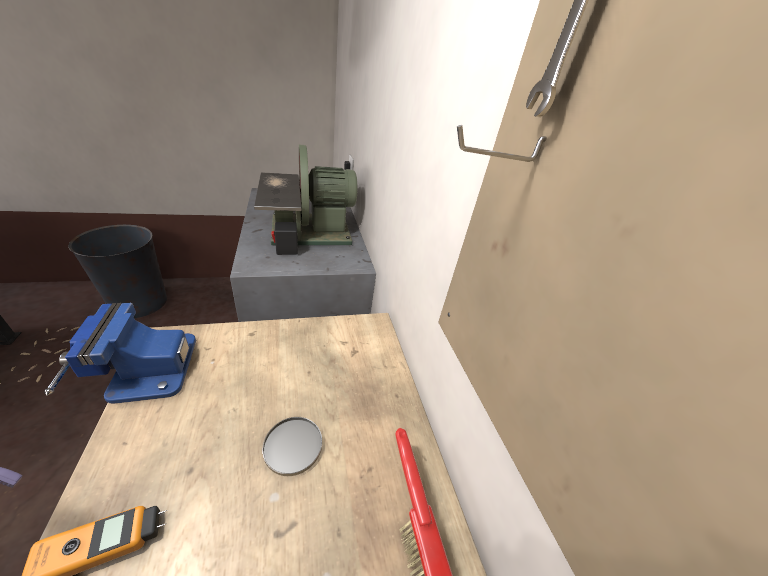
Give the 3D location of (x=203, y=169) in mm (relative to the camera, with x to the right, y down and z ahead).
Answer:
(-1097, -720, 1899)

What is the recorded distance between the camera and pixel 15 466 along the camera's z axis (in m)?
1.235

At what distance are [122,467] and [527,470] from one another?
625 millimetres

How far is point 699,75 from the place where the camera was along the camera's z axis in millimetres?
187

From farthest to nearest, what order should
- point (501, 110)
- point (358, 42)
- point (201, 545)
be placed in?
1. point (358, 42)
2. point (201, 545)
3. point (501, 110)

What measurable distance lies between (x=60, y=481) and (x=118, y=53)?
6.273 feet

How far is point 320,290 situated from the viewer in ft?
3.403

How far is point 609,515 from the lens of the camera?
0.253 meters

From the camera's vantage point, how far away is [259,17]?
1.555 metres

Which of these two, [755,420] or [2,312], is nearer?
[755,420]

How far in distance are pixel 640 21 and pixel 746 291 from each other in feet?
0.635

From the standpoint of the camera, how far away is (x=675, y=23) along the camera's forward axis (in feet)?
0.648

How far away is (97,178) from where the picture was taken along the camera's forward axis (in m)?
1.798

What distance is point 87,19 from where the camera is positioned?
1424 millimetres

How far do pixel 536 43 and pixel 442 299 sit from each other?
0.383m

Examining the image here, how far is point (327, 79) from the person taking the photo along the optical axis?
5.823ft

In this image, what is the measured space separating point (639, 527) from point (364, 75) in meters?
1.310

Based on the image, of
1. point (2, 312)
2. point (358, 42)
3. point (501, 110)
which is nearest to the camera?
point (501, 110)

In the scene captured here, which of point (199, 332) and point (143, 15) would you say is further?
point (143, 15)

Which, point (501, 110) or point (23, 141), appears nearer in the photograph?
point (501, 110)

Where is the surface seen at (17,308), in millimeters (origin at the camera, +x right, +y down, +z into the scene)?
(-2189, 122, 1867)

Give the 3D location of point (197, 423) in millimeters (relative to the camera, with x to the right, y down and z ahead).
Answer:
(-354, 257, 593)

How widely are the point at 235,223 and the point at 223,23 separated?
1075mm
